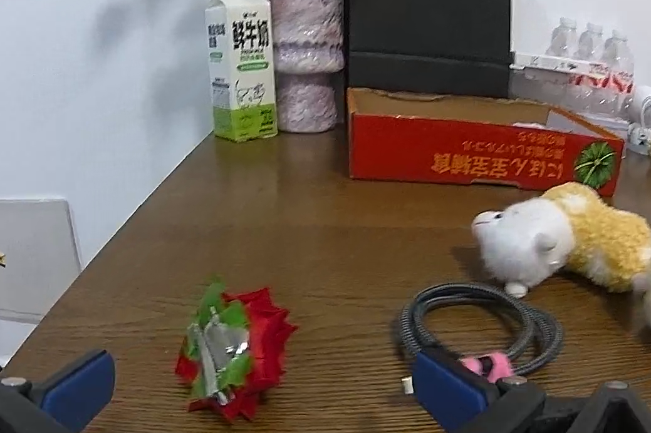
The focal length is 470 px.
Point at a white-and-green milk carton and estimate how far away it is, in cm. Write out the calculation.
Position in the image: (243, 62)
Edges: (208, 64), (273, 59)
Apparent size = √((273 − 208)² + (64 − 59)²) = 65 px
True size ≈ 9.4 cm
Distance = focal length × true size / apparent size = 470 × 9.4 / 65 = 68.0 cm
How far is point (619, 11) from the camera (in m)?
0.618
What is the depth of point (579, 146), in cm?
41.9
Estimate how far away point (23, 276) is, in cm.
101.6
